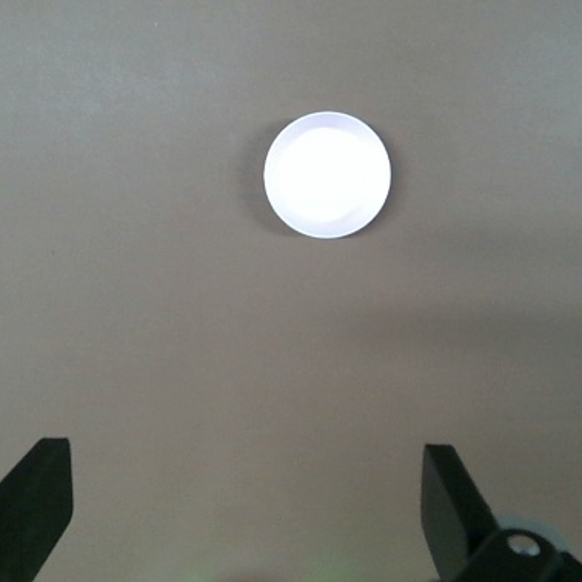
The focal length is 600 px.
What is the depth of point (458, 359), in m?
0.631
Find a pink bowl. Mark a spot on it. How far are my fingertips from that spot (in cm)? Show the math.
Where the fingertips would meet: pixel (247, 478), depth ≈ 16.4 cm
Pink bowl: pixel (327, 176), depth ≈ 60.4 cm
Forward = object depth − fingertip depth = 60.4 − 16.4 = 44.0 cm
Right of the fingertips ≈ 5.3 cm
Down from the fingertips ≈ -14.0 cm
Straight-line distance = √(forward² + right² + down²) = √(44.0² + 5.3² + (-14.0)²) = 46.5 cm
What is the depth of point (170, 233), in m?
0.620
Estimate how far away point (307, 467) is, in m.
0.654
